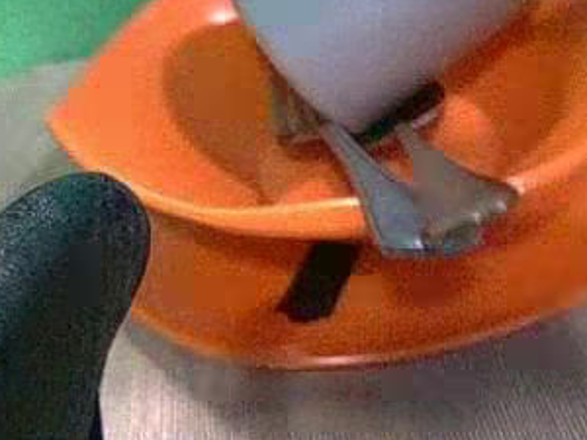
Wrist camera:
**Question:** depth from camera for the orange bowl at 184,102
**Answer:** Estimated at 27.3 centimetres.

